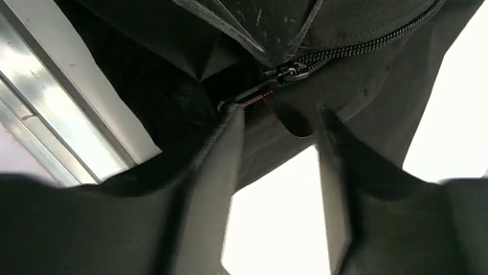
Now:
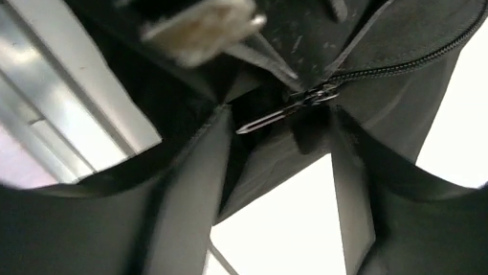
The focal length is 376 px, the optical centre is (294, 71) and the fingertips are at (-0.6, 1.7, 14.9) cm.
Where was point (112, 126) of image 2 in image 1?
[103, 124]
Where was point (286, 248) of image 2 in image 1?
[276, 248]
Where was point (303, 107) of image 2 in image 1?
[279, 87]
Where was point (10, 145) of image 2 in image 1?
[2, 135]
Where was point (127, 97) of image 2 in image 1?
[116, 94]
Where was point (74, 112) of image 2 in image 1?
[65, 108]
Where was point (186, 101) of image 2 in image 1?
[171, 96]
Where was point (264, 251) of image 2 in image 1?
[254, 251]
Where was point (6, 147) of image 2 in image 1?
out of view
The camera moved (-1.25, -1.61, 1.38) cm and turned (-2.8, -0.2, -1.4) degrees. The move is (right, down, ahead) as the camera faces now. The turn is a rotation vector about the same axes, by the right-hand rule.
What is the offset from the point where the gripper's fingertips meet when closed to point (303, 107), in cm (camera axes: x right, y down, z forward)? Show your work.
Match in image 1: (279, 87)
Lens distortion: small
With the camera's turn undone = (279, 87) rotated by (2.8, 0.2, 1.4) degrees = (280, 68)
Parallax in y = 68 − 107 = -39 px
Pixels from centre = 68 − 71 = -3 px
Depth = (focal length × move down − pixels from centre × move ahead) / parallax = (376 × (-1.61) − (-3) × 1.38) / (-39) = (-605.36 − (-4.14)) / (-39) = -601.22 / (-39) = 15.4 cm
Right of the camera = (x − centre x) × depth / focal length = (303 − 294) × 15.4 / 376 = 0.4 cm
Down from the camera = (y − centre y) × depth / focal length = (107 − 71) × 15.4 / 376 = 1.5 cm
Offset = (right, down, depth) − fingertips = (0.4, 1.5, 15.4) − (-0.6, 1.7, 14.9) = (1.0, -0.2, 0.5) cm
If I closed now, would that point be between the fingertips? yes
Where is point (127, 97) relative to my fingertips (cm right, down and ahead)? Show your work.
Match in image 1: (116, 94)
Lens distortion: small
With the camera's turn undone = (116, 94) rotated by (2.8, 0.2, 1.4) degrees = (118, 71)
Parallax in y = 71 − 97 = -26 px
Pixels from centre = 71 − 71 = 0 px
Depth = (focal length × move down − pixels from centre × move ahead) / parallax = (376 × (-1.61) − 0 × 1.38) / (-26) = (-605.36 − 0) / (-26) = -605.36 / (-26) = 23.3 cm
Right of the camera = (x − centre x) × depth / focal length = (127 − 294) × 23.3 / 376 = -10.3 cm
Down from the camera = (y − centre y) × depth / focal length = (97 − 71) × 23.3 / 376 = 1.6 cm
Offset = (right, down, depth) − fingertips = (-10.3, 1.6, 23.3) − (-0.6, 1.7, 14.9) = (-9.7, -0.1, 8.4) cm
If I closed now, would that point be between the fingertips? no
